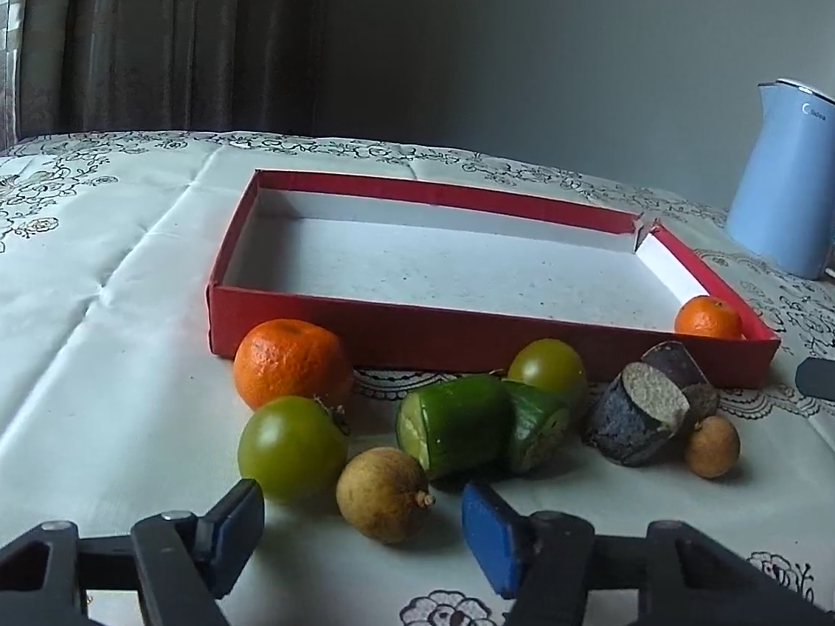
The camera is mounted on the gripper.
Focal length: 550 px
- width of the small round brown fruit in scene: 2.3 centimeters
- nearer item, the white flowered tablecloth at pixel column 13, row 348 vs the green round tomato: the green round tomato
- nearer the camera, the flat red cardboard box lid or the small round brown fruit: the small round brown fruit
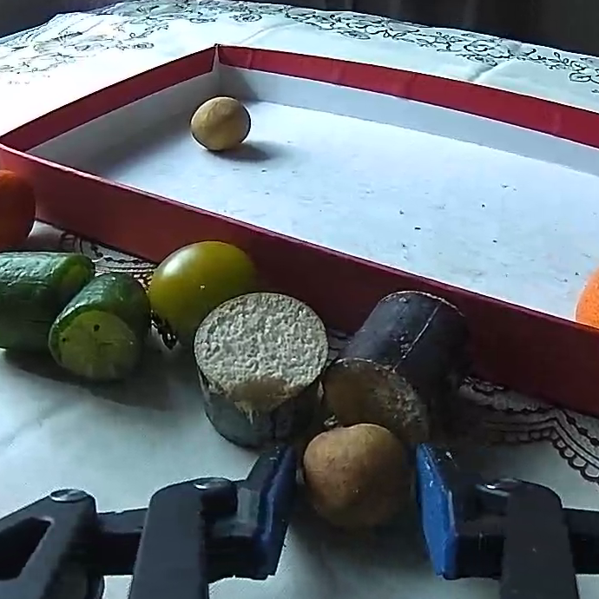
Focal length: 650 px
- width of the small brown fruit at pixel column 219, row 123 in scene: 3.1 centimeters
- nearer item, the brown round fruit at pixel column 355, row 472 vs the small brown fruit at pixel column 219, row 123: the brown round fruit
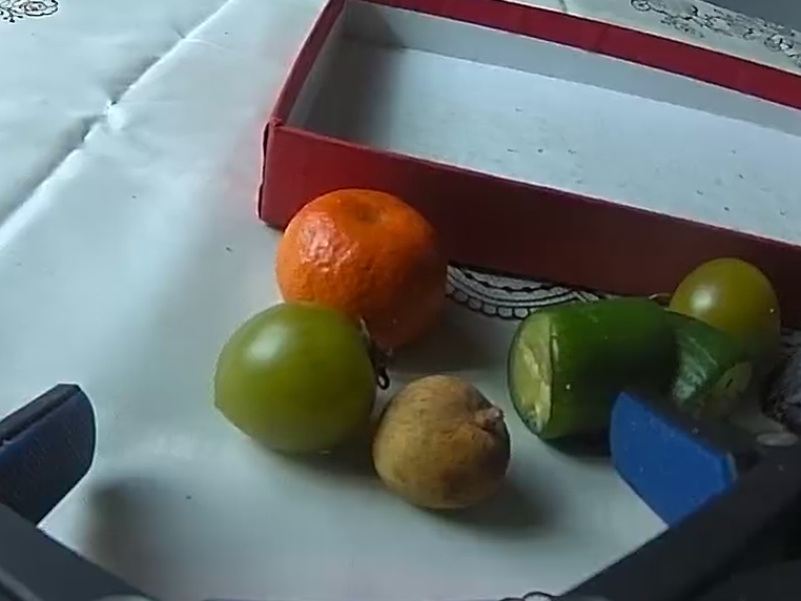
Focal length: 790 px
- width of the brown longan in scene: 2.9 centimeters
